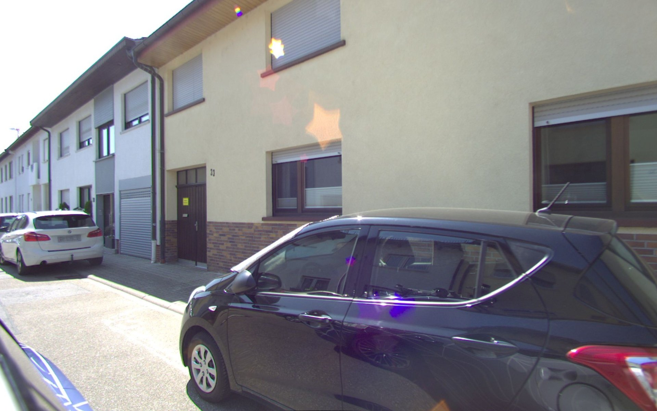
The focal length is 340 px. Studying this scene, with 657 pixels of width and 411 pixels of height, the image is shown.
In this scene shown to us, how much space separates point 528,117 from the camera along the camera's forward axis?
3.78 m

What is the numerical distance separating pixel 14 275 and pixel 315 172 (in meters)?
8.02

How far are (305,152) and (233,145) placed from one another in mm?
2058

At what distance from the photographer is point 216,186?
7914 millimetres

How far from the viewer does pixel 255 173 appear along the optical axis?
273 inches

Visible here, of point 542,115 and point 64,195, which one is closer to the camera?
point 542,115

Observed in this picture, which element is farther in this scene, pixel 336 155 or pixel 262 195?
pixel 262 195

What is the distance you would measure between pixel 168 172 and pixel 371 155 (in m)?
6.86

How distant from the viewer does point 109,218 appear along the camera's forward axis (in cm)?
1303

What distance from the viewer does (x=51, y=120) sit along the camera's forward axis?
1651cm

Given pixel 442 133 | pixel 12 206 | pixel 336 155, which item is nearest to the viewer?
pixel 442 133

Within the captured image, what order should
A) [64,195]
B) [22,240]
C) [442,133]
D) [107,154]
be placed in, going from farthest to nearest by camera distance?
1. [64,195]
2. [107,154]
3. [22,240]
4. [442,133]

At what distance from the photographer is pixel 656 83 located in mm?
3264

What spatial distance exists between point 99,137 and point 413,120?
535 inches

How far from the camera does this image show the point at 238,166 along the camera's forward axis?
7291mm

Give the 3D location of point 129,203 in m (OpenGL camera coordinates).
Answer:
(-6.36, 0.02, -11.20)

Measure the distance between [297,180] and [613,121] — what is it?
4492 mm

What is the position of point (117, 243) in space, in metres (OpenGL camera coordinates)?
(-7.21, -1.33, -11.96)

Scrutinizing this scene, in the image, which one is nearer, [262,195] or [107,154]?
[262,195]

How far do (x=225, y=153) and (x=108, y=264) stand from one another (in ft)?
18.1

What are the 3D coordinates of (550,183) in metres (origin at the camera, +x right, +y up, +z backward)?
(2.56, 0.22, -3.85)

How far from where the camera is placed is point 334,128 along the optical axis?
18.3 feet

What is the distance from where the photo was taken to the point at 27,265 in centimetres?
815
